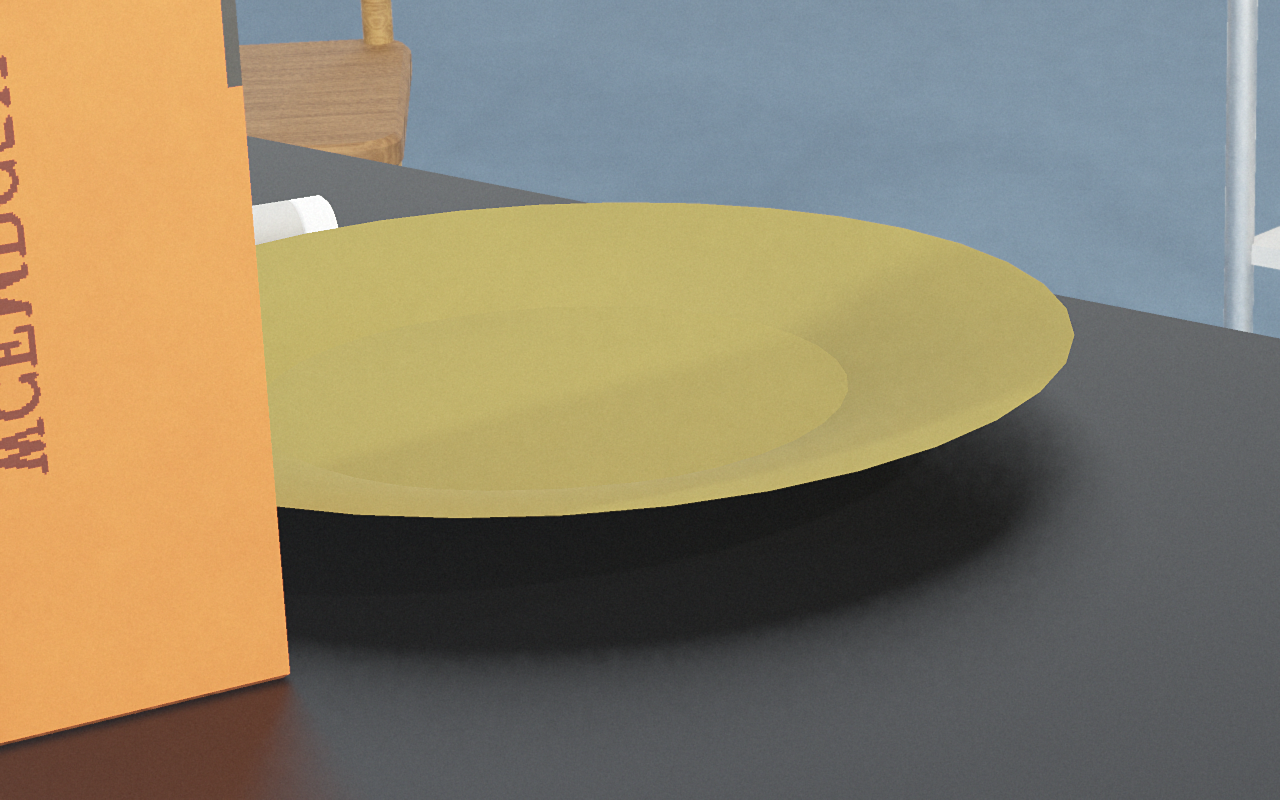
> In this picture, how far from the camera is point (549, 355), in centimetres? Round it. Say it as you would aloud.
Seventy-one centimetres.
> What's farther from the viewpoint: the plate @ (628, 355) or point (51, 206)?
The plate @ (628, 355).
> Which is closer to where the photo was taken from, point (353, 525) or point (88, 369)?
Point (88, 369).
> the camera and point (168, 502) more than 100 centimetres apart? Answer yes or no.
No.
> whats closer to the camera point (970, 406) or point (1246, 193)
Point (970, 406).
